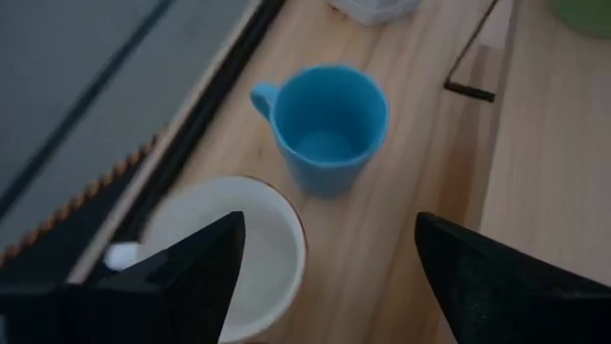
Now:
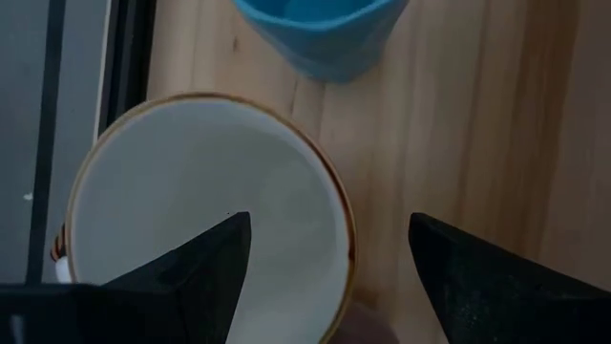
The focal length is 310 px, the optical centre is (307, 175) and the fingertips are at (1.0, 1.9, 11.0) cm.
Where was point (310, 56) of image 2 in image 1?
[308, 178]
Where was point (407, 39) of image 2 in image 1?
[367, 186]
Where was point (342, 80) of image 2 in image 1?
[324, 197]
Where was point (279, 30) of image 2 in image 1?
[295, 158]
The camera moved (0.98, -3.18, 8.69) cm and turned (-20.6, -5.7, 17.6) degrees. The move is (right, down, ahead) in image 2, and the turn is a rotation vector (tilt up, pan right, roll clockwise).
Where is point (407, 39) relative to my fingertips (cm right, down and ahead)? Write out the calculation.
In image 1: (367, 186)
Lens distortion: small
Without the rotation = (367, 186) rotated by (20.6, 5.7, -17.6) degrees = (387, 45)
Parallax in x = 387 - 407 = -20 px
Pixels from centre = 387 - 307 = 80 px
Depth = (focal length * move right - pixels from centre * move ahead) / parallax = (310 * 0.98 - 80 * 8.69) / (-20) = (303.8 - 695.2) / (-20) = -391.4 / (-20) = 19.6 cm
Right of the camera = (x - centre x) * depth / focal length = (407 - 307) * 19.6 / 310 = 6.3 cm
Down from the camera = (y - centre y) * depth / focal length = (39 - 175) * 19.6 / 310 = -8.6 cm
From the fingertips = (right, down, depth) - fingertips = (6.3, -8.6, 19.6) - (1.0, 1.9, 11.0) = (5.3, -10.5, 8.6) cm
Between the fingers? no
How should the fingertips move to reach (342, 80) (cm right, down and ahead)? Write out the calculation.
In image 1: (324, 197)
Lens distortion: small
Without the rotation = (324, 197) rotated by (20.6, 5.7, -17.6) degrees = (345, 73)
Parallax in y = 73 - 80 = -7 px, too small to triangulate
Estimated depth ~ 18.8 cm
Right of the camera = (x - centre x) * depth / focal length = (342 - 307) * 18.8 / 310 = 2.1 cm
Down from the camera = (y - centre y) * depth / focal length = (80 - 175) * 18.8 / 310 = -5.8 cm
From the fingertips = (right, down, depth) - fingertips = (2.1, -5.8, 18.8) - (1.0, 1.9, 11.0) = (1.1, -7.7, 7.8) cm
Between the fingers? no
